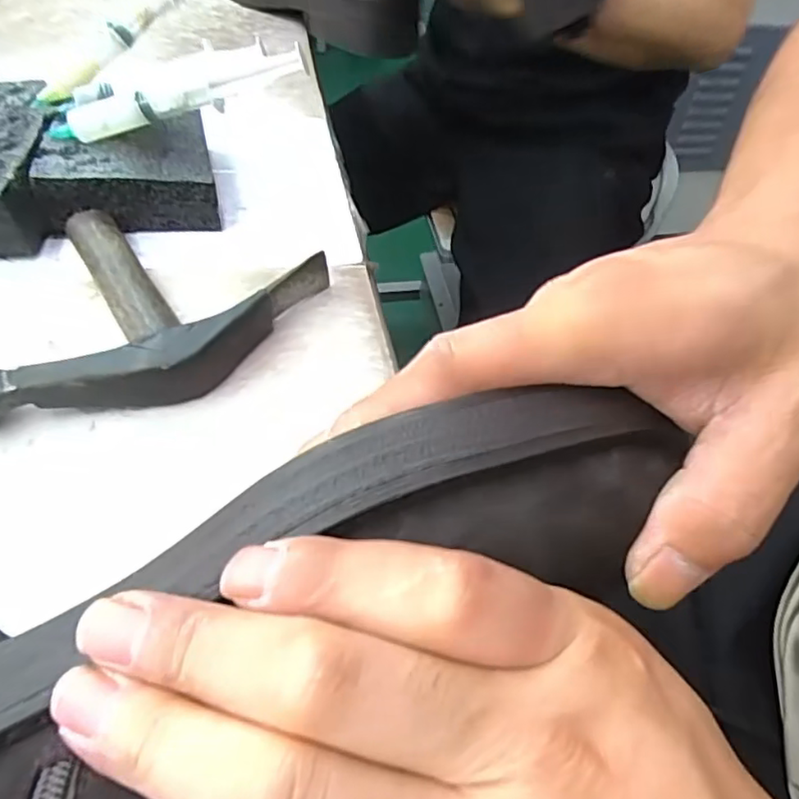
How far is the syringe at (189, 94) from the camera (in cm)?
33.0
